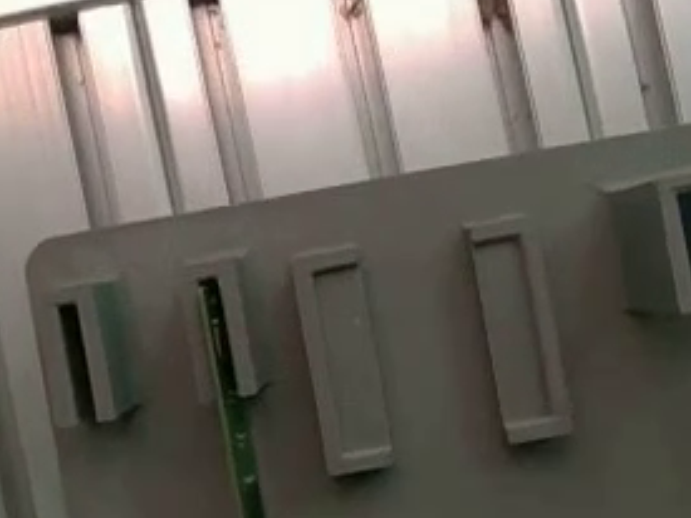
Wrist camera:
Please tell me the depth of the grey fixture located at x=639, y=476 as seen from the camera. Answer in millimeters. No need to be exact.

About 270 mm

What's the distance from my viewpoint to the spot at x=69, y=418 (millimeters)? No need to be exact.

About 247 mm

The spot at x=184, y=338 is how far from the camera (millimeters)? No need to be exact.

About 269 mm

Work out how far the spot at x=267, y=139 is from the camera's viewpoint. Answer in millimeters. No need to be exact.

About 279 mm

